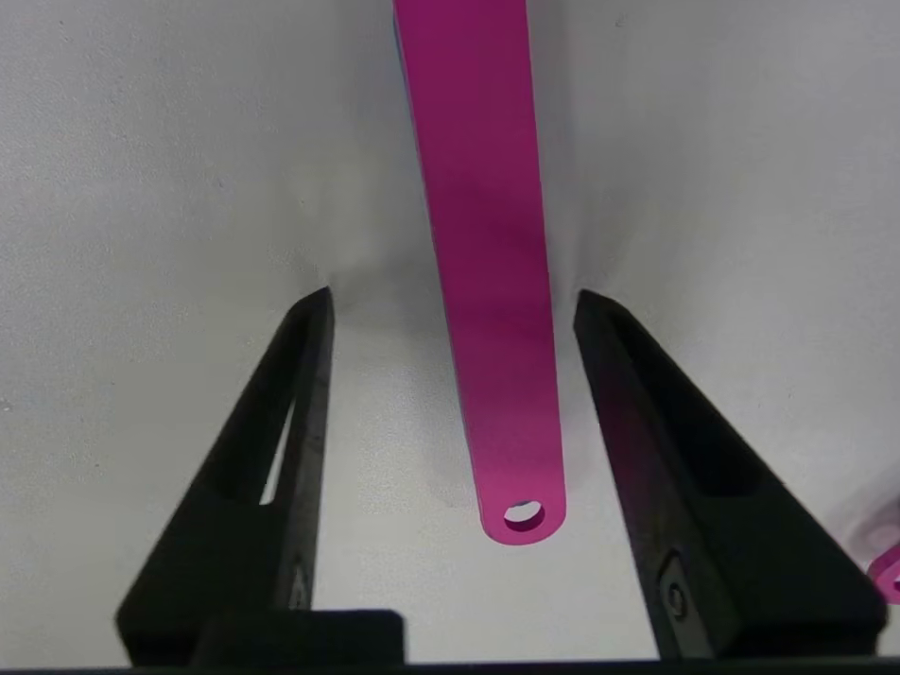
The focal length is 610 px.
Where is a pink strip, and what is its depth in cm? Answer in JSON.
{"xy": [461, 36], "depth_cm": 9.4}
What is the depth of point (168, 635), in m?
0.061
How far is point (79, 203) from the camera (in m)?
0.116
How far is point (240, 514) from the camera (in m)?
0.074
